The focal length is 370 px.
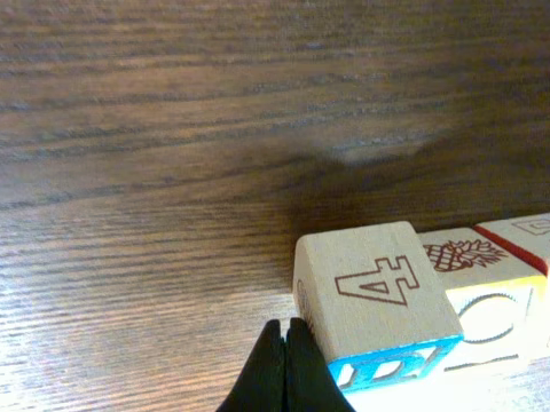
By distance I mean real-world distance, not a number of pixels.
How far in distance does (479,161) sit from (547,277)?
0.039 m

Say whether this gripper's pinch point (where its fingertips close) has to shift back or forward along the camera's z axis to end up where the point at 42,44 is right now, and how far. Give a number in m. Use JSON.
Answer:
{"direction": "back", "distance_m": 0.017}

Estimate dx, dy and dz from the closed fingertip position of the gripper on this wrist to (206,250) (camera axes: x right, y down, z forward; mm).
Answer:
(-21, -22, 6)

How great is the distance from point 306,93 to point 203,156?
3.0cm

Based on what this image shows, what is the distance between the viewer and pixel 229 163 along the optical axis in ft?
0.312

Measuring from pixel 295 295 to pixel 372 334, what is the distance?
0.108ft

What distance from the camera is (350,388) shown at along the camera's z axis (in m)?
0.084

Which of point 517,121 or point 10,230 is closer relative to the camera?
point 10,230

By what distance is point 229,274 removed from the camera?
10.5 centimetres

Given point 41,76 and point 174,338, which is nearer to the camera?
point 41,76

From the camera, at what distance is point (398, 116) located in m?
0.102

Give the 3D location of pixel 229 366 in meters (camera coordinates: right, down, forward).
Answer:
(-0.014, 0.050, 0.115)

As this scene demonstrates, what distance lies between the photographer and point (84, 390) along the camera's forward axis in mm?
106

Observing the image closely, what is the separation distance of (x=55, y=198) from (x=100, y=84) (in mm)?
29

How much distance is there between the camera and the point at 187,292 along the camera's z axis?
10.4cm

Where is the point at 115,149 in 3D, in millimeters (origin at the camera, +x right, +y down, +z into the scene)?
(-37, -13, 88)

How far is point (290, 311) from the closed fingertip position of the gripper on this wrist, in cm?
1.9

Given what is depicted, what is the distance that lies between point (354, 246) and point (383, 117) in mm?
37

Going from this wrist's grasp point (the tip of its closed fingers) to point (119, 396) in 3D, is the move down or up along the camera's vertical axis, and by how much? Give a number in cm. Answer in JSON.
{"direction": "down", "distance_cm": 2.2}

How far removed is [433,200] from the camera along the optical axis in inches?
4.46

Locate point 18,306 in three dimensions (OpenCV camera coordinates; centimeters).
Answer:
(-6.4, 2.5, 9.5)

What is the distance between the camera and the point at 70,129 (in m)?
0.085

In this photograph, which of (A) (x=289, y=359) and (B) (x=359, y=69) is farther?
(B) (x=359, y=69)

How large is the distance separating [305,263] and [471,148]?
6.4 centimetres

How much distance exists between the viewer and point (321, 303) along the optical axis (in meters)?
0.080
